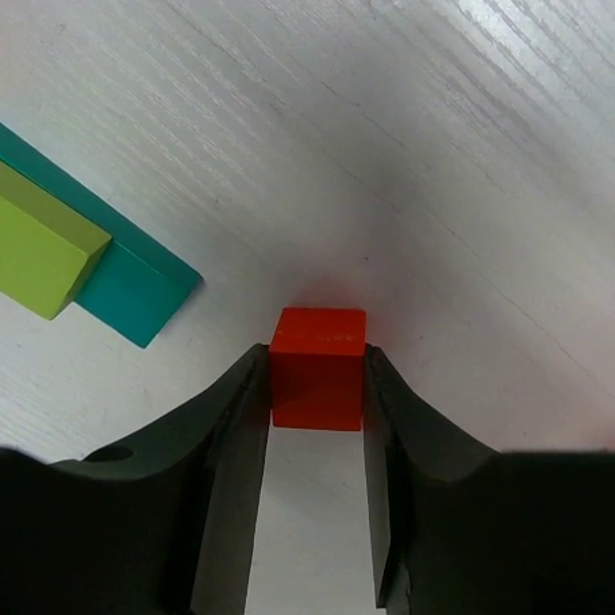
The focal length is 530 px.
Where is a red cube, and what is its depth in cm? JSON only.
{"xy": [318, 368], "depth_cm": 13.6}
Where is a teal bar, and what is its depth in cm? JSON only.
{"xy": [111, 271], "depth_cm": 14.4}
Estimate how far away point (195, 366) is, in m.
0.173
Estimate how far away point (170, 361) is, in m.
0.173
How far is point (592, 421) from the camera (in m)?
0.170
